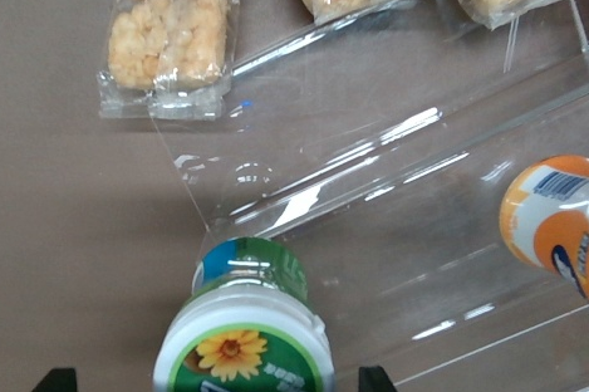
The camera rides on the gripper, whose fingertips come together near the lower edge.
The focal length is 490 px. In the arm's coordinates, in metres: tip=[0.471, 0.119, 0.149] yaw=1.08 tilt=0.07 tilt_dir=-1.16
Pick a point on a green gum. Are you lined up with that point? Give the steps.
Green gum: pixel (244, 376)
Spot straight below the gripper: (222, 372)
Offset right in the picture ≈ 0.008 m
Offset up in the picture ≈ 0.006 m
Picture right, in the arm's axes = (cos(yaw), sin(yaw)) = (cos(1.08), sin(1.08)) = (0.471, 0.882)
Picture up, in the arm's axes = (-sin(yaw), cos(yaw)) = (-0.882, 0.471)
Move = offset right × picture right + offset up × picture up = 0.008 × (0.471, 0.882) + 0.006 × (-0.882, 0.471) = (-0.002, 0.010) m
Goal = tip + move = (0.471, 0.119) + (-0.002, 0.010) = (0.469, 0.129) m
Length of the move = √((-0.002)² + 0.010²) = 0.010 m
Lined up (within 0.02 m)? 0.010 < 0.02, so yes
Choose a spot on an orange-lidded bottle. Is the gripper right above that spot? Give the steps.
Orange-lidded bottle: pixel (585, 236)
Spot straight below the gripper: (222, 372)
Offset right in the picture ≈ 0.118 m
Offset up in the picture ≈ 0.040 m
Picture right, in the arm's axes = (cos(yaw), sin(yaw)) = (cos(1.08), sin(1.08)) = (0.471, 0.882)
Picture up, in the arm's axes = (-sin(yaw), cos(yaw)) = (-0.882, 0.471)
Move = offset right × picture right + offset up × picture up = 0.118 × (0.471, 0.882) + 0.040 × (-0.882, 0.471) = (0.020, 0.123) m
Goal = tip + move = (0.471, 0.119) + (0.020, 0.123) = (0.491, 0.242) m
Length of the move = √(0.020² + 0.123²) = 0.125 m
Lined up (within 0.02 m)? 0.125 ≥ 0.02, so no
